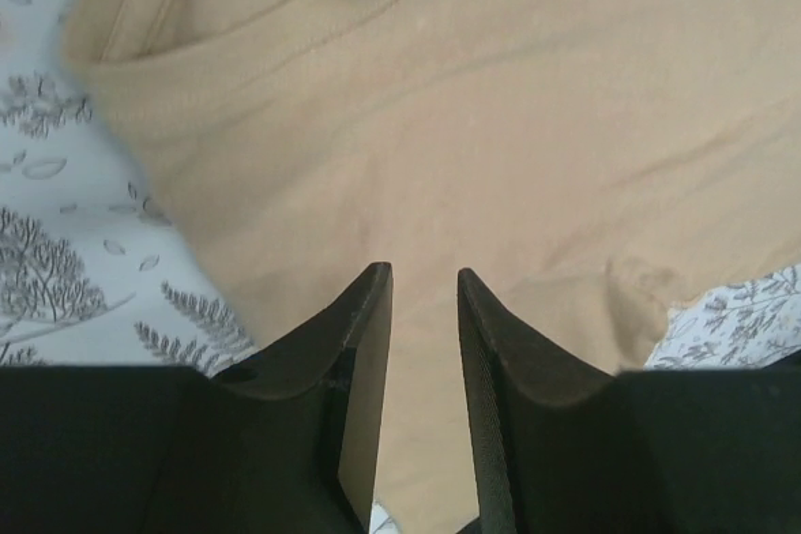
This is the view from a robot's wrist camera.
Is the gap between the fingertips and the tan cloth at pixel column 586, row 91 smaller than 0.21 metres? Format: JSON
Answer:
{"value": true}
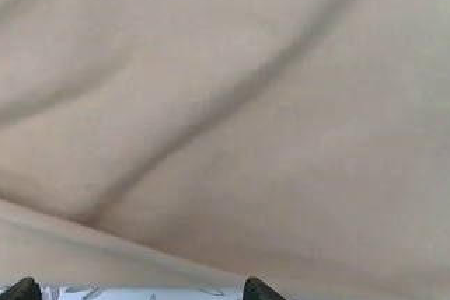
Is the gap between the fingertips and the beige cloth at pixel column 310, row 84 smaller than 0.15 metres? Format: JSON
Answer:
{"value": true}
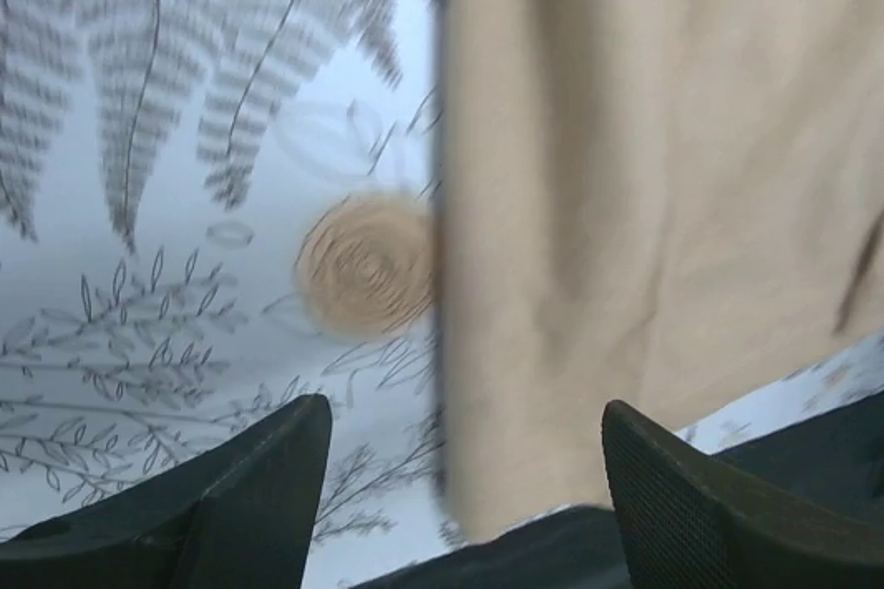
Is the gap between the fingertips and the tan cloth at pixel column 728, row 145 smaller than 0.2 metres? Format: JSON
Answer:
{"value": true}
